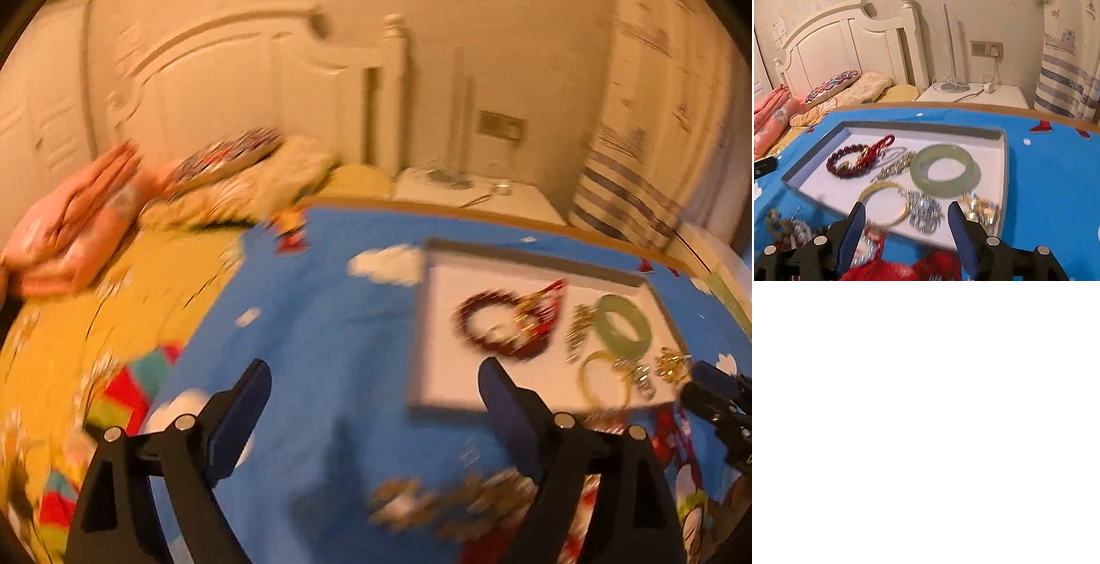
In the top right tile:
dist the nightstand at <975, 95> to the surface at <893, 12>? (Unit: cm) 68.0 centimeters
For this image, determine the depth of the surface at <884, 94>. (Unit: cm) 96.7 centimeters
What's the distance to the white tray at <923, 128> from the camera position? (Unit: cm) 27.6 centimeters
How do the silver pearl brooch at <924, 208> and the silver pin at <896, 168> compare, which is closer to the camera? The silver pearl brooch
